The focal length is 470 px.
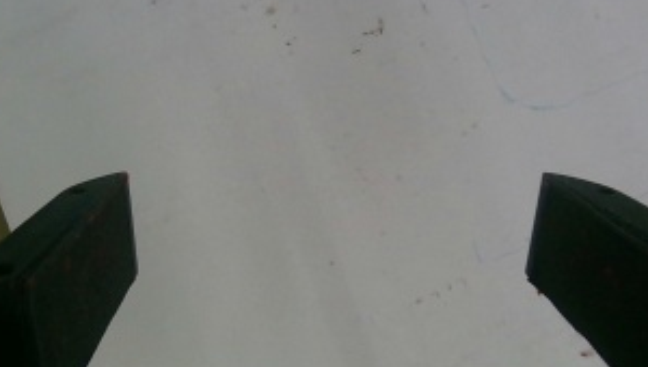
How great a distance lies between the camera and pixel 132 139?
265mm

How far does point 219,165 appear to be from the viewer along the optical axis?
272 millimetres

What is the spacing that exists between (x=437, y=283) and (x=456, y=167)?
0.072 meters

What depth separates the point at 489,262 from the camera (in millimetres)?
296

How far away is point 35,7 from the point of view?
25.8 centimetres

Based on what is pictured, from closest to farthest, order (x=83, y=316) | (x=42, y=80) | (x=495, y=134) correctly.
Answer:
(x=83, y=316), (x=42, y=80), (x=495, y=134)

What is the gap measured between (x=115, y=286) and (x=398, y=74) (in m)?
0.237

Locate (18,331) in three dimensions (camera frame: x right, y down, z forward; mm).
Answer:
(-40, 20, 59)

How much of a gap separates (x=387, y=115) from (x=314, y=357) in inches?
5.91

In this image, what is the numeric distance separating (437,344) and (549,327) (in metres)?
0.071

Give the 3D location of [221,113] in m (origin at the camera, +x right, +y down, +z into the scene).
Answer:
(-0.061, -0.042, 0.273)

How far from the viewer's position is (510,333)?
29.6 centimetres

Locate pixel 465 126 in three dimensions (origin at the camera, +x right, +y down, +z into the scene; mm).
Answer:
(86, -36, 296)

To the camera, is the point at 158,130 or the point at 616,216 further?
the point at 158,130

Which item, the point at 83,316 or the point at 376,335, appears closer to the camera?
the point at 83,316

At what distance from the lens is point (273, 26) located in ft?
0.915

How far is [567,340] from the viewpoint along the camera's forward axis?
301 mm

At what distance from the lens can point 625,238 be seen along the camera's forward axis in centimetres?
7.7

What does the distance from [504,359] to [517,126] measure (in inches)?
5.61

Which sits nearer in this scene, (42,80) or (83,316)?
(83,316)

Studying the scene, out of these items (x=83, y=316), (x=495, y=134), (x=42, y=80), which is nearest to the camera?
(x=83, y=316)

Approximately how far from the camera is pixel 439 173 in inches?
11.51
